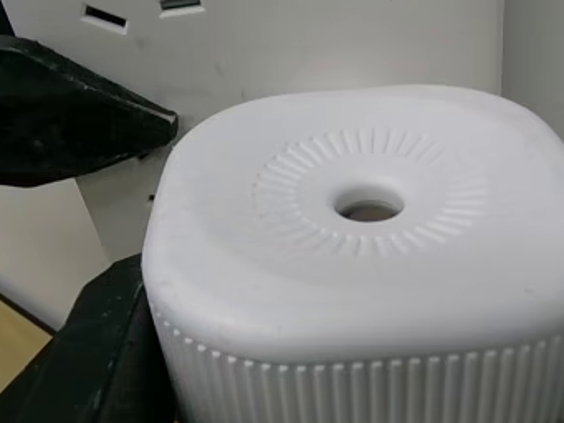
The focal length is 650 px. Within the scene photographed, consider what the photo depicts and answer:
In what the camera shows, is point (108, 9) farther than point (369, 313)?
Yes

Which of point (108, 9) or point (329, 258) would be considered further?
point (108, 9)

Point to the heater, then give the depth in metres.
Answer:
(377, 293), 0.065 metres

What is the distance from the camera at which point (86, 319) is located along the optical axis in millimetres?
77

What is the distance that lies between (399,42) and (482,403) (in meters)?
0.067

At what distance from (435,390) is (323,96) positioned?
0.051 metres

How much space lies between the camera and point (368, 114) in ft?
0.315

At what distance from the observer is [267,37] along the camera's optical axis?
11.2 cm

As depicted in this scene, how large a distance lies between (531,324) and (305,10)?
0.068 meters

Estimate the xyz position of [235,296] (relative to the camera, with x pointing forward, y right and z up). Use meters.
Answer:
(0.066, -0.005, -0.009)

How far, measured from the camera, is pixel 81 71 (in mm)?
114

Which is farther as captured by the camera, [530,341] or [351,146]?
[351,146]

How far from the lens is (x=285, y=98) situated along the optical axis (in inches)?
3.94

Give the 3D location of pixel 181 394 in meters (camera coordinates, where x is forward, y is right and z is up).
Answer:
(0.077, -0.012, -0.021)

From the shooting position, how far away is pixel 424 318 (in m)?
0.062

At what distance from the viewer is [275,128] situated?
0.312ft

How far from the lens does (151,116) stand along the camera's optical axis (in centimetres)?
11.7

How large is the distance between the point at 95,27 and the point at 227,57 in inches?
0.91
